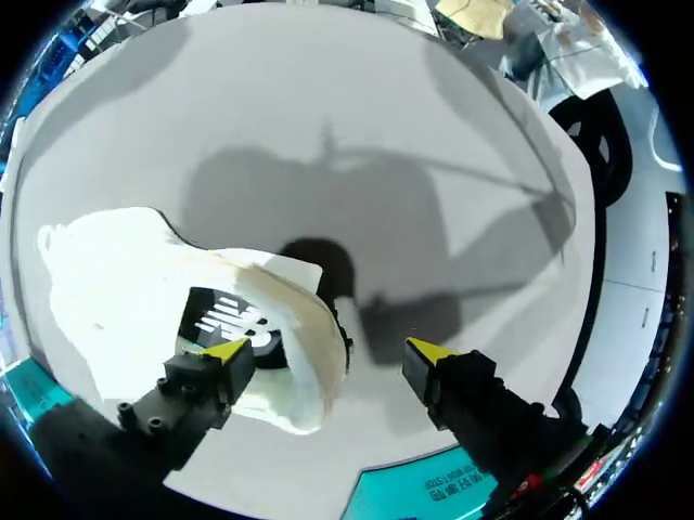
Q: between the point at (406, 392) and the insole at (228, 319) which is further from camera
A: point at (406, 392)
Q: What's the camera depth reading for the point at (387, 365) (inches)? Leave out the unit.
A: 8.1
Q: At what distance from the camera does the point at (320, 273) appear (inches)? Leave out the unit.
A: 7.2
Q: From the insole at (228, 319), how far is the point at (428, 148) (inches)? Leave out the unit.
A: 8.8
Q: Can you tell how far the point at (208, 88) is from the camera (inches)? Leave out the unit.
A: 5.6
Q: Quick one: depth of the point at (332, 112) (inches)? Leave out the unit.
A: 6.7
